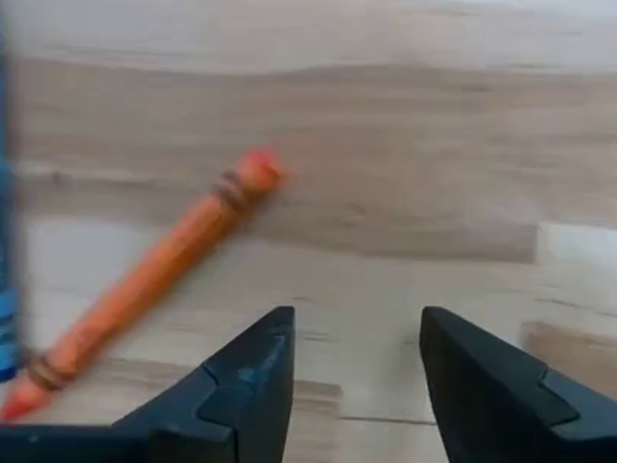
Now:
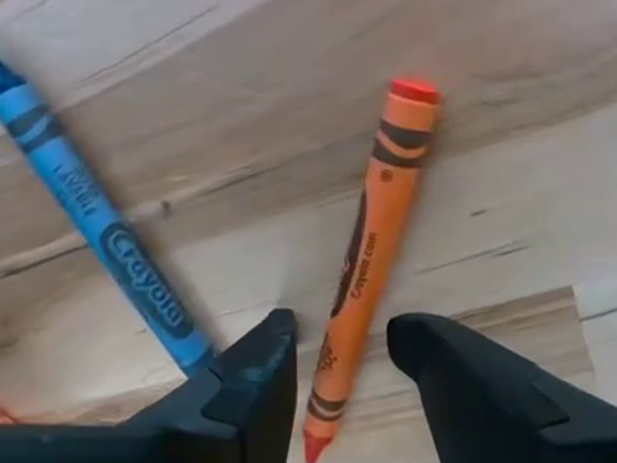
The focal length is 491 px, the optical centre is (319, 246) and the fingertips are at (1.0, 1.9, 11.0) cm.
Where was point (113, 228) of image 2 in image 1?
out of view
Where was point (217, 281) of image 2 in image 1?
[55, 256]
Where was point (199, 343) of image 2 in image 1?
[7, 302]
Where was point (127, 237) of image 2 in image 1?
out of view
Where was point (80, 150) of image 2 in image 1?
[4, 92]
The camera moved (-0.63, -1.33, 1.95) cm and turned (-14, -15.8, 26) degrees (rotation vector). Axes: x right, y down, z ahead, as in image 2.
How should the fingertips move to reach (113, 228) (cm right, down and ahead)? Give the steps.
In image 1: out of view, so can't triangulate
Estimated depth: about 9.3 cm
Right of the camera = (x - centre x) * depth / focal length = (113 - 319) * 9.3 / 491 = -3.9 cm
Down from the camera = (y - centre y) * depth / focal length = (228 - 246) * 9.3 / 491 = -0.3 cm
Offset = (right, down, depth) - fingertips = (-3.9, -0.3, 9.3) - (1.0, 1.9, 11.0) = (-4.9, -2.2, -1.7) cm
Between the fingers? no
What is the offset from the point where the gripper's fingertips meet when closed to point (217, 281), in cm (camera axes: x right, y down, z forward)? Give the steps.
In image 1: (55, 256)
Lens distortion: small
Without the rotation = (55, 256) rotated by (14, 15.8, -26) degrees = (209, 219)
Shift in y = 219 - 281 = -62 px
Pixels from centre = 219 - 246 = -27 px
Depth = (focal length * move down - pixels from centre * move ahead) / shift = (491 * (-1.33) - (-27) * 1.95) / (-62) = (-653.03 - (-52.65)) / (-62) = -600.38 / (-62) = 9.7 cm
Right of the camera = (x - centre x) * depth / focal length = (217 - 319) * 9.7 / 491 = -2.0 cm
Down from the camera = (y - centre y) * depth / focal length = (281 - 246) * 9.7 / 491 = 0.7 cm
Offset = (right, down, depth) - fingertips = (-2.0, 0.7, 9.7) - (1.0, 1.9, 11.0) = (-3.0, -1.2, -1.3) cm
Between the fingers? maybe
